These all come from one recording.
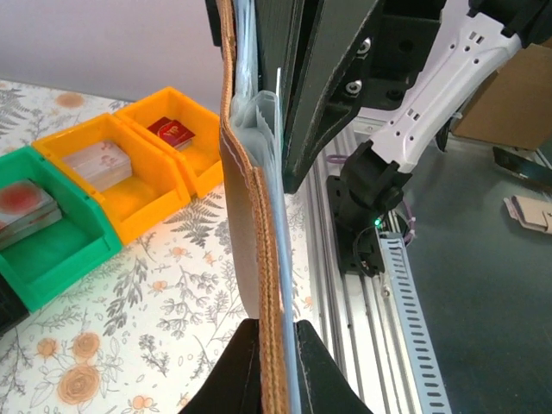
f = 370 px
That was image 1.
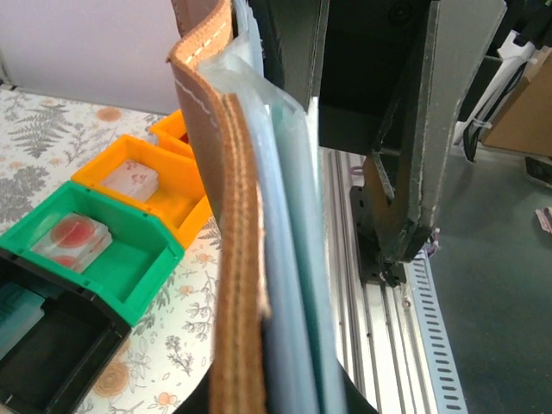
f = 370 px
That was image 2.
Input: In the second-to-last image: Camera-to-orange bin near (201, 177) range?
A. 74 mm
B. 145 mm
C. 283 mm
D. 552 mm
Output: D. 552 mm
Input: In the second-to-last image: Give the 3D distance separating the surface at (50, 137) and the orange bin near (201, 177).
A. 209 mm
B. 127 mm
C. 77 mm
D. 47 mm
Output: A. 209 mm
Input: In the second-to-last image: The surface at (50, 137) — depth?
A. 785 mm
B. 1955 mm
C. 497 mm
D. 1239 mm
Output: C. 497 mm
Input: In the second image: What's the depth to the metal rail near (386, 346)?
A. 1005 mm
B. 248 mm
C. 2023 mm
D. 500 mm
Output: D. 500 mm
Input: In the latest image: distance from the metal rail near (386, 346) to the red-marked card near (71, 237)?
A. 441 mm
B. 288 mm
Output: A. 441 mm
